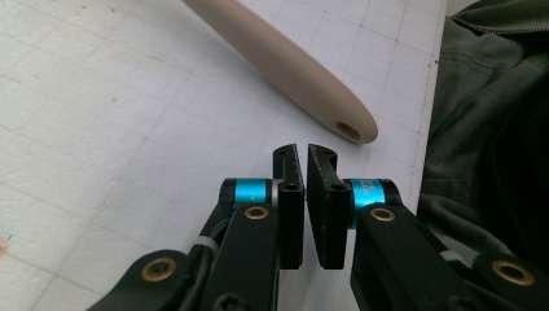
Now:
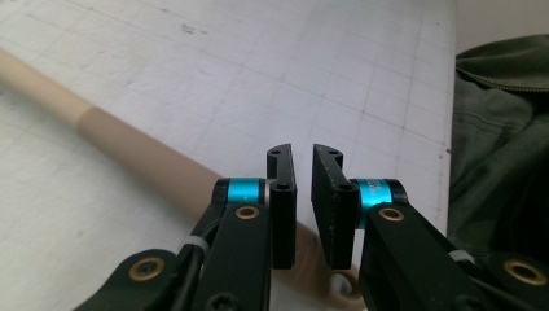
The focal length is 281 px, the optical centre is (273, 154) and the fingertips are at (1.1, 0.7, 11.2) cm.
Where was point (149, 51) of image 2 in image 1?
out of view
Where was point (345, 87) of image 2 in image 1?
[345, 5]
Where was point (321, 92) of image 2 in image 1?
[324, 8]
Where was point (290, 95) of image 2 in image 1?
[295, 8]
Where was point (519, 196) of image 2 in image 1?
[502, 124]
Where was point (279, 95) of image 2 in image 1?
[285, 7]
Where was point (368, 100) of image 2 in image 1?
[366, 16]
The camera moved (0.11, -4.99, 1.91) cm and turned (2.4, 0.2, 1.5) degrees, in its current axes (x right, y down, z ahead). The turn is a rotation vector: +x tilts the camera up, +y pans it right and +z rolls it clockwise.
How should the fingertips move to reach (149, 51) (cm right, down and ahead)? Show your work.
In image 1: out of view, so can't triangulate
Estimated depth ≈ 15.6 cm
Right of the camera = (x − centre x) × depth ÷ focal length = (149 − 273) × 15.6 ÷ 281 = -6.9 cm
Down from the camera = (y − centre y) × depth ÷ focal length = (51 − 154) × 15.6 ÷ 281 = -5.7 cm
Offset = (right, down, depth) − fingertips = (-6.9, -5.7, 15.6) − (1.1, 0.7, 11.2) = (-8.0, -6.4, 4.4) cm
Would the fingertips close on that exact spot? no
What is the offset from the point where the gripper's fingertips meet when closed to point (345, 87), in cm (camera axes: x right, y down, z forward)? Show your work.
In image 1: (345, 5)
Lens distortion: small
Corrected for the turn = (345, 5) rotated by (-2.4, -0.2, -1.5) degrees = (339, 18)
Shift in y = 18 − 87 = -69 px
Pixels from centre = 18 − 154 = -136 px
Depth = (focal length × move down − pixels from centre × move ahead) ÷ shift = (281 × (-4.99) − (-136) × 1.91) ÷ (-69) = (-1402.19 − (-259.76)) ÷ (-69) = -1142.43 ÷ (-69) = 16.6 cm
Right of the camera = (x − centre x) × depth ÷ focal length = (345 − 273) × 16.6 ÷ 281 = 4.3 cm
Down from the camera = (y − centre y) × depth ÷ focal length = (87 − 154) × 16.6 ÷ 281 = -4.0 cm
Offset = (right, down, depth) − fingertips = (4.3, -4.0, 16.6) − (1.1, 0.7, 11.2) = (3.2, -4.7, 5.4) cm
Would the fingertips close on that exact spot? no
